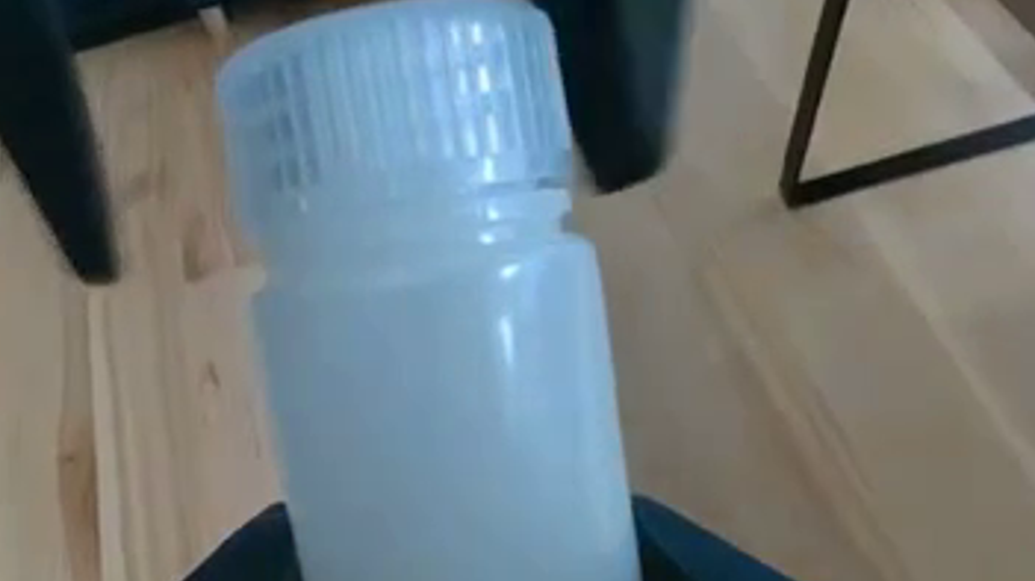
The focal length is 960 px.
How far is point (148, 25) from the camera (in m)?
0.506
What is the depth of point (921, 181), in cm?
37.0
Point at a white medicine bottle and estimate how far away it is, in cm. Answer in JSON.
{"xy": [431, 361], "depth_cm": 8.3}
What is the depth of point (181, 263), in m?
0.418
